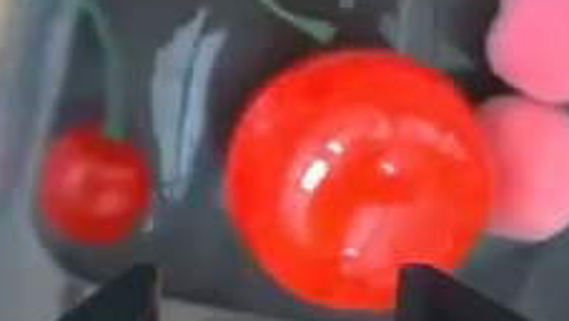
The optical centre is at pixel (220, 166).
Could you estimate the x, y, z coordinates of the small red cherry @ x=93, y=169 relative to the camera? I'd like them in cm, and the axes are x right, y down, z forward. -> -2.6, 0.1, 17.3
